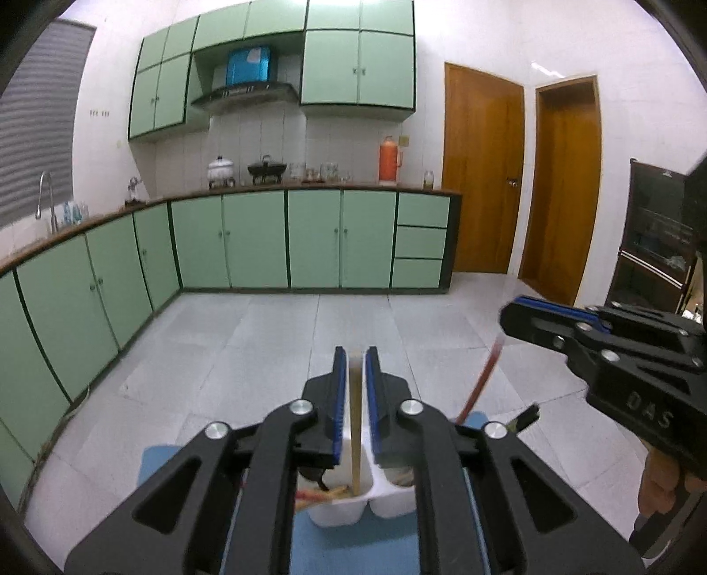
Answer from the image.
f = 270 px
white plastic two-compartment holder (x, y)	[340, 513]
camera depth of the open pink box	Not in the image
